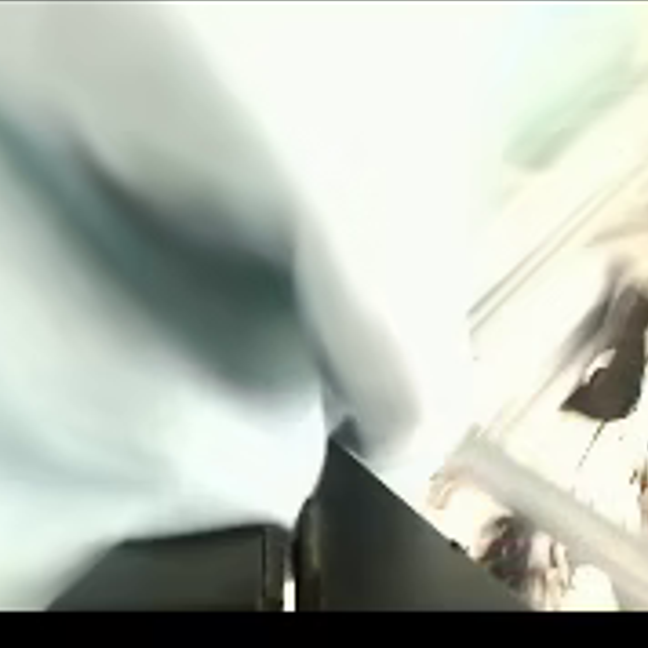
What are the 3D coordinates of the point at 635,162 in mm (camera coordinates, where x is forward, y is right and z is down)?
(487, 172, -90)

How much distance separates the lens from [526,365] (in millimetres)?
506

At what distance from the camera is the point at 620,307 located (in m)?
0.540

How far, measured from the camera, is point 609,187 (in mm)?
478

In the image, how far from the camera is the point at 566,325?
1.711 feet

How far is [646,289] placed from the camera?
0.535 metres

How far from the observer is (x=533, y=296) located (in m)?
0.468

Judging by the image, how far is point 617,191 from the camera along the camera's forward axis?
48.4 cm

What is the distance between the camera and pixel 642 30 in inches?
16.71

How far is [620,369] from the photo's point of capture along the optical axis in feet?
1.761
